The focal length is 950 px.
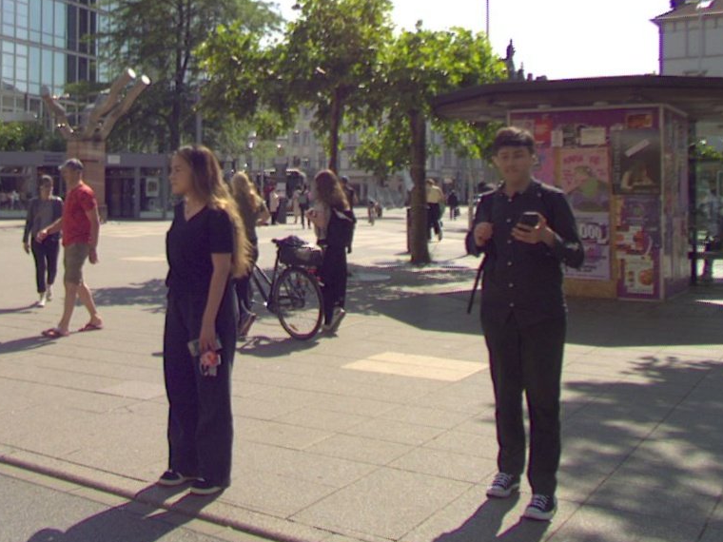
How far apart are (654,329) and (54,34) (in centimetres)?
7081

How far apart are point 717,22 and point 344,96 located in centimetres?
7576

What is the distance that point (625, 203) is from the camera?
13.5 metres

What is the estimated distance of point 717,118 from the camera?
1616 centimetres

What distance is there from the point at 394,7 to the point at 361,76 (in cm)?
138

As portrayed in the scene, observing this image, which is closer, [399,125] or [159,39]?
[399,125]

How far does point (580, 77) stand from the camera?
12407mm

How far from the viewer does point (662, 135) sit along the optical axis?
43.4ft

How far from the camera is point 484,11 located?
45.8 metres

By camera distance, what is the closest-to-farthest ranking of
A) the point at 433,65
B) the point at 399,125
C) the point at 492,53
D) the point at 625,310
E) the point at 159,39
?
the point at 625,310
the point at 433,65
the point at 492,53
the point at 399,125
the point at 159,39

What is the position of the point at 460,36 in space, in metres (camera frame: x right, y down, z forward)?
(1.84, -4.33, 18.54)

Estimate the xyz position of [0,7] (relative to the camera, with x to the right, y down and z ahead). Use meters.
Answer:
(-27.04, -19.34, 66.91)

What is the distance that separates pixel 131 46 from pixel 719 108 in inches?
1968

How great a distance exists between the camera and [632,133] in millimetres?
13363

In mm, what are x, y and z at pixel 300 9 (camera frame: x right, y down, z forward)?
(-972, -4151, 15401)

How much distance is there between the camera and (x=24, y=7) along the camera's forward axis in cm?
7006

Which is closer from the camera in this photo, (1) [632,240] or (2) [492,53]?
(1) [632,240]

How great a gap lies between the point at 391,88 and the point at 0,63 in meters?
59.7

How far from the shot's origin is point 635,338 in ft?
34.2

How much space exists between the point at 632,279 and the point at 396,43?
5047 mm

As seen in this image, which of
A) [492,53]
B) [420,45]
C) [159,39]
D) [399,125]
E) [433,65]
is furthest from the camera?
[159,39]

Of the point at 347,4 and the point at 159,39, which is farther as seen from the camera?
the point at 159,39

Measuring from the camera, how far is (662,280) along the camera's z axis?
13358mm
